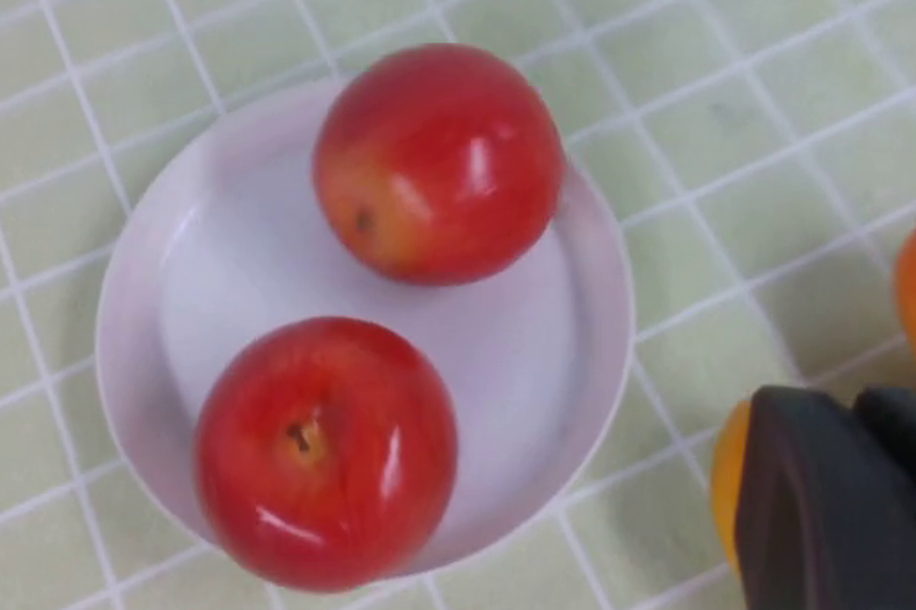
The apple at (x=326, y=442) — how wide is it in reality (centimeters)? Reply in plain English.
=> My estimate is 7.6 cm.
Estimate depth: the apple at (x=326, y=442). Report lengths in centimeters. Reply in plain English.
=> Approximately 30.1 cm.
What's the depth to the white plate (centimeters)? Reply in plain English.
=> I'd say 40.2 cm.
